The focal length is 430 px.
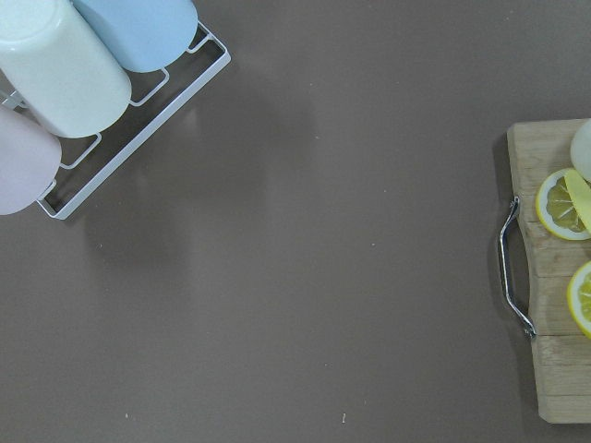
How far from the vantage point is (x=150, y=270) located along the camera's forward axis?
1.295 feet

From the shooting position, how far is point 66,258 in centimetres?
40.6

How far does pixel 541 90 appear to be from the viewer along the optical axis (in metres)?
0.379

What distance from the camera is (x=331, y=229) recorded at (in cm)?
38.2

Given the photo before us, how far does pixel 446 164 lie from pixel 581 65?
14.9 cm

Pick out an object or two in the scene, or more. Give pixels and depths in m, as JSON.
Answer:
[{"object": "cup rack", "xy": [142, 137], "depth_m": 0.414}]

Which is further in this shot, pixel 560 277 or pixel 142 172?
pixel 142 172

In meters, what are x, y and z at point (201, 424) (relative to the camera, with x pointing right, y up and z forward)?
(-0.081, -0.172, 0.369)

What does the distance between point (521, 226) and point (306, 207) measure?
7.14 inches

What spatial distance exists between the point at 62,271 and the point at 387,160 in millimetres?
319

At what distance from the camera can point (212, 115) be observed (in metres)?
0.411

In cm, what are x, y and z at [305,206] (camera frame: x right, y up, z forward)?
(0.8, 1.6, 38.8)

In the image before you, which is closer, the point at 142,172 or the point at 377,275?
the point at 377,275

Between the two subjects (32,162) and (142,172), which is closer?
(32,162)

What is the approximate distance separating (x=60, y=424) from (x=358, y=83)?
1.347ft

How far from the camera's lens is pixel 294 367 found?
36.8 centimetres

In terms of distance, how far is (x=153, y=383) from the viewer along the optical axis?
0.379 m

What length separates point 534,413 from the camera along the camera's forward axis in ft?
1.119
